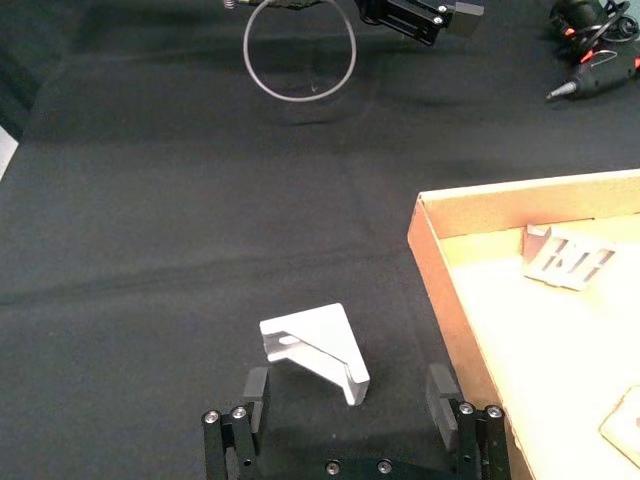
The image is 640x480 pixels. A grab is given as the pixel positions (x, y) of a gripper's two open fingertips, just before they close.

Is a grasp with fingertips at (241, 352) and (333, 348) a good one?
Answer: No

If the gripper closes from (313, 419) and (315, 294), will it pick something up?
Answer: Yes

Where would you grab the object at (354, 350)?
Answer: [[241, 369], [381, 371]]

